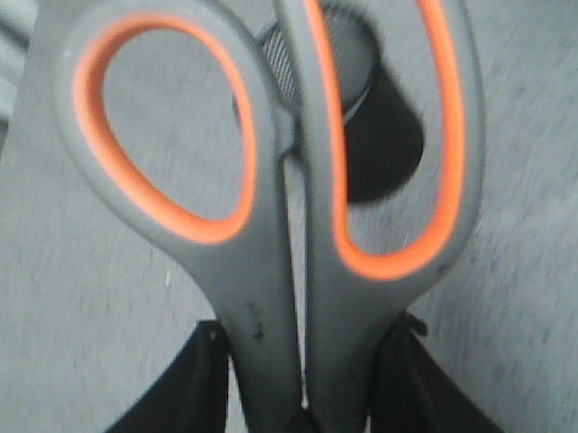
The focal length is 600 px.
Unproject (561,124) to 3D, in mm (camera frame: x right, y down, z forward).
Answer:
(156, -53, 339)

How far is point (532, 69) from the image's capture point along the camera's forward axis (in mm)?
359

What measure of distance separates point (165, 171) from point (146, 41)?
144 millimetres

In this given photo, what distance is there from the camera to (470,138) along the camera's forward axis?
0.104m

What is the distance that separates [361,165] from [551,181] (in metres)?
0.106

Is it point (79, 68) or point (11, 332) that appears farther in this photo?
point (11, 332)

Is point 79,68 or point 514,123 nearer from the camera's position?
point 79,68

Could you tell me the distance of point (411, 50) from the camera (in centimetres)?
40.7

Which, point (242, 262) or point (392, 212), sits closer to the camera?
point (242, 262)

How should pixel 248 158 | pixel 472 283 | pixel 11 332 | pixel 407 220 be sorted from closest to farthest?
pixel 248 158 → pixel 472 283 → pixel 407 220 → pixel 11 332

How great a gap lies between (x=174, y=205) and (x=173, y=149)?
0.382m

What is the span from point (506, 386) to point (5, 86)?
21.46 inches

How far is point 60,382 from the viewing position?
0.445m

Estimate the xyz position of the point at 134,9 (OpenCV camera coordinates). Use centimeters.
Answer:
(-2.6, -3.5, 10.2)

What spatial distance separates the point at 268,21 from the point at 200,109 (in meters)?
0.090

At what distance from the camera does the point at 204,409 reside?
0.085m

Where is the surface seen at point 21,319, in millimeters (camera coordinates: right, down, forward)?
(-211, 81, 486)

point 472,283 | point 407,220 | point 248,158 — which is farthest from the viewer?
point 407,220

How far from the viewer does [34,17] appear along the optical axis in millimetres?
660

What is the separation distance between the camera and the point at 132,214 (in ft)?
0.345

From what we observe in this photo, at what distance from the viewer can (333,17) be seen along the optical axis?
325 mm

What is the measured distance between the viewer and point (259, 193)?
10.1cm

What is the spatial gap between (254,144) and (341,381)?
1.83 inches
